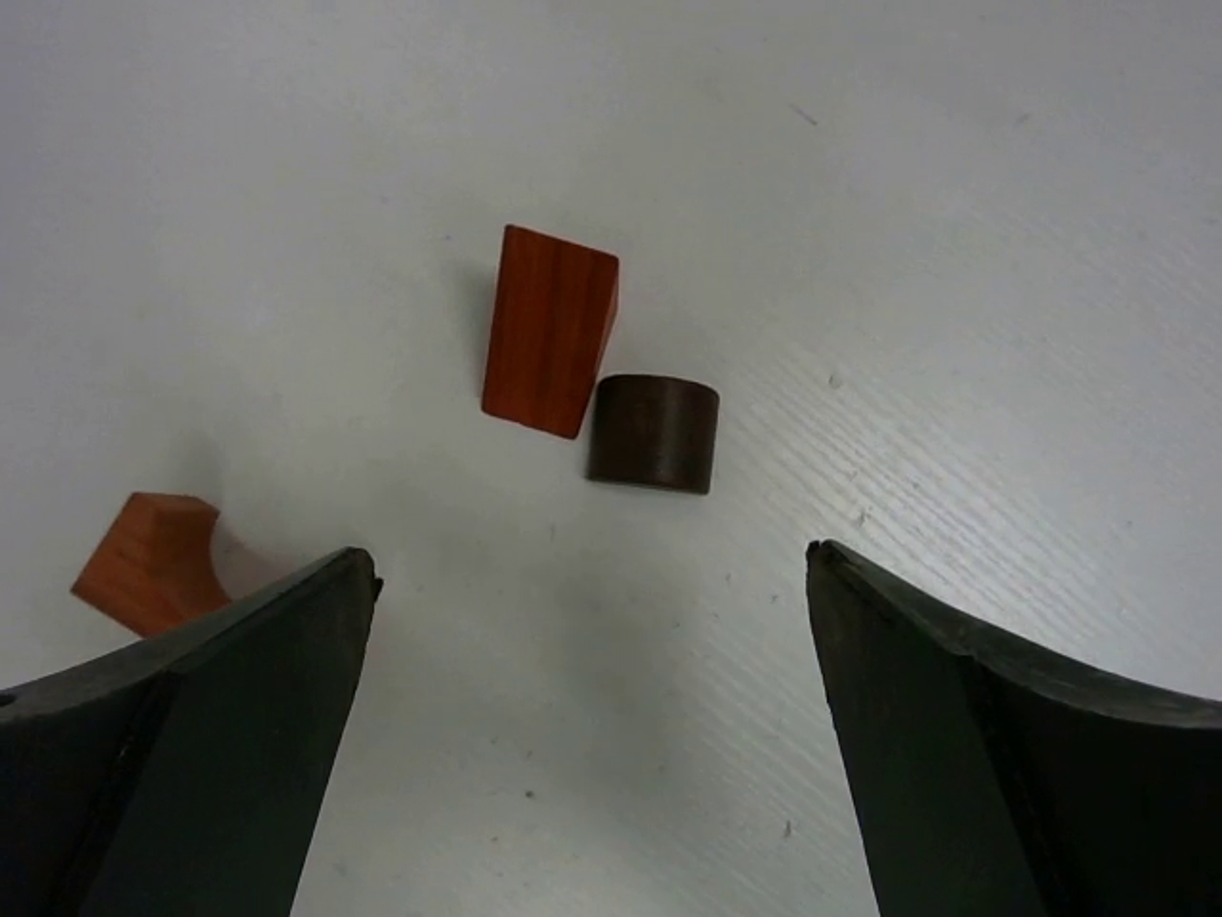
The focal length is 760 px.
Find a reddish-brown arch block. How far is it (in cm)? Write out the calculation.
Position in the image: (149, 560)
Edge pixels: (128, 629), (207, 502)
Size in the image = sqrt((207 - 128)**2 + (629 - 502)**2) = 150 px
Actual size ~ 3.7 cm
Distance from the camera = focal length * actual size / size in the image = 760 * 3.7 / 150 = 18.7 cm
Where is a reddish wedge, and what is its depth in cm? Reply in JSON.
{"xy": [550, 329], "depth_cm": 19.5}
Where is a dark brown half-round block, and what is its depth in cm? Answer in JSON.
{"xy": [653, 432], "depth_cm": 20.1}
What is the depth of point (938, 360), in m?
0.220
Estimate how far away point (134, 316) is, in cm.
21.9
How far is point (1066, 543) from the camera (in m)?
0.215
